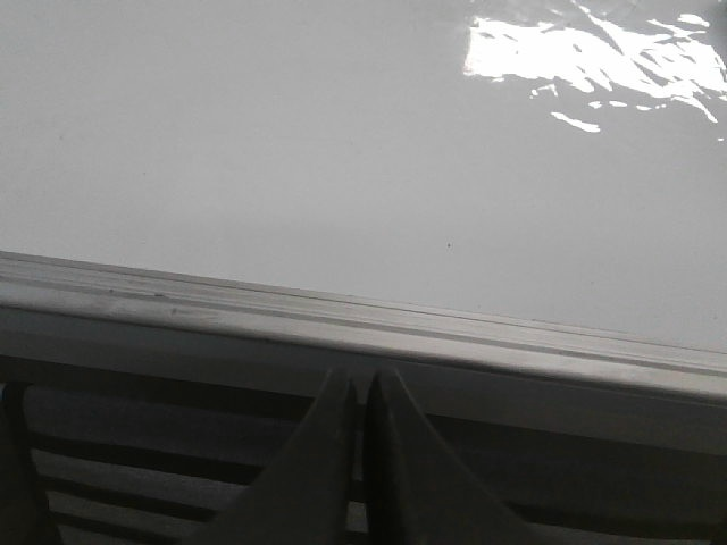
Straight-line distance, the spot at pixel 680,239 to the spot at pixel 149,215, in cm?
18.9 cm
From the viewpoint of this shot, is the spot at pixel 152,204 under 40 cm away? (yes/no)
yes
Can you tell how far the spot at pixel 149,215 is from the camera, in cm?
20.2 cm
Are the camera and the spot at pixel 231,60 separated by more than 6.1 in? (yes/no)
yes
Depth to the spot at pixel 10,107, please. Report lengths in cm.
20.7 cm
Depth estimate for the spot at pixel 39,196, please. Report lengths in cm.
20.3 cm
